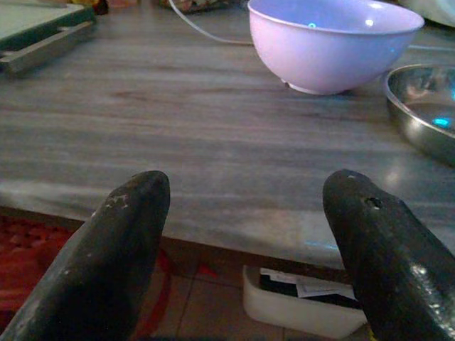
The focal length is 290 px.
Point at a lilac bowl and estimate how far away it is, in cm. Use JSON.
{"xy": [330, 43], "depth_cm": 20.6}
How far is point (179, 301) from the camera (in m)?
0.774
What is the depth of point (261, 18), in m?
0.226
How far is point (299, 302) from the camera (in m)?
0.754
